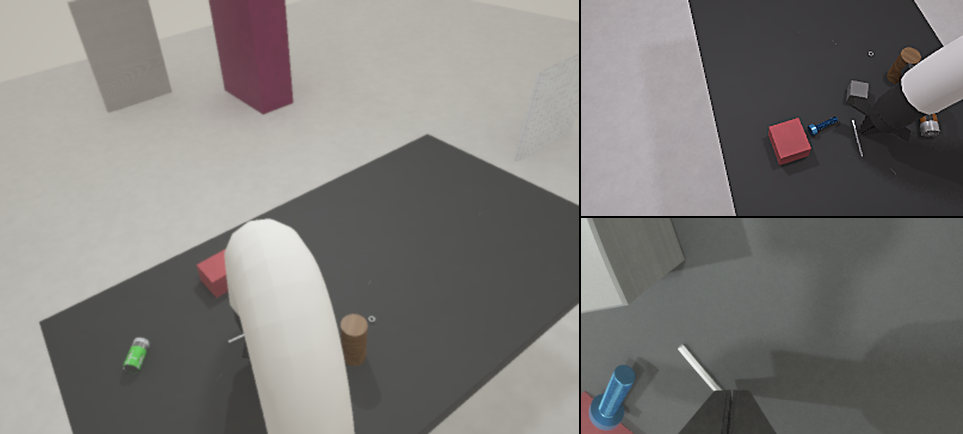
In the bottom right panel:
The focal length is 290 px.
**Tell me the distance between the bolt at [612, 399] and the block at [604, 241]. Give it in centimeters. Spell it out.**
Eleven centimetres.

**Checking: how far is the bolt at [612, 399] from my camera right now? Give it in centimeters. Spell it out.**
Fourteen centimetres.

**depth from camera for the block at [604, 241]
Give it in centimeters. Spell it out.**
Six centimetres.

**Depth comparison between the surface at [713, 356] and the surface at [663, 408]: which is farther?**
The surface at [663, 408].

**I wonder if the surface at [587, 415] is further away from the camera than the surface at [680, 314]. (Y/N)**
Y.

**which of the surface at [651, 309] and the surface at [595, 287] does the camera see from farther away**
The surface at [651, 309].

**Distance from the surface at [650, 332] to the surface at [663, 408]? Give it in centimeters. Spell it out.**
Six centimetres.

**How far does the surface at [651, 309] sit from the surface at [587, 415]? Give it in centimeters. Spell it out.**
Twelve centimetres.

